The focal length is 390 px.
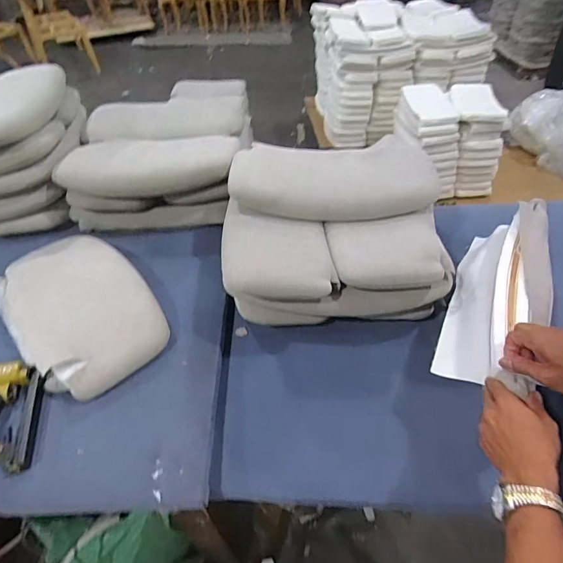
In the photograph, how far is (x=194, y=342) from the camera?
755mm

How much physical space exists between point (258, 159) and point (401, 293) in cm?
43.7

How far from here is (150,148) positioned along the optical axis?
106.7 cm

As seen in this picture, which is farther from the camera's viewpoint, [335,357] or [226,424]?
[335,357]

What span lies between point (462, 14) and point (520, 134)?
2.466 ft

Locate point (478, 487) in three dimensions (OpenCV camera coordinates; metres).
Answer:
(0.309, 0.322, 0.609)

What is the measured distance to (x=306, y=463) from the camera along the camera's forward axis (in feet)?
2.119

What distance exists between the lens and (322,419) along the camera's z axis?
0.695m

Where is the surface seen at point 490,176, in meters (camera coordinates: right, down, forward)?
(1.115, -0.561, 2.066)

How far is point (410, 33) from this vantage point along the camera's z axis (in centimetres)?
213.8

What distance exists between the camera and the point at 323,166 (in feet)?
2.801

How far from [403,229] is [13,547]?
1.394m

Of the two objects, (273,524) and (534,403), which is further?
(273,524)

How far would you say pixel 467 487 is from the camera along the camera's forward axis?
2.001 ft

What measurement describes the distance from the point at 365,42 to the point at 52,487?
247.2 centimetres

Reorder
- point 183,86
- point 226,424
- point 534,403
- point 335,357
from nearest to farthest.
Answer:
1. point 534,403
2. point 226,424
3. point 335,357
4. point 183,86

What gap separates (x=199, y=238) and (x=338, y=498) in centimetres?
64.6

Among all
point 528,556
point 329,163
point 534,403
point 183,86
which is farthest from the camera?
point 183,86

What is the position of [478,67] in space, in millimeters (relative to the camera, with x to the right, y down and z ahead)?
(1149, -1251, 2269)

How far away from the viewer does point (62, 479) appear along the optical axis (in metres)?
0.578

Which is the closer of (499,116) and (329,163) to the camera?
(329,163)

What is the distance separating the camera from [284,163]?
87.0 centimetres

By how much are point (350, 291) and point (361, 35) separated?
211.6cm
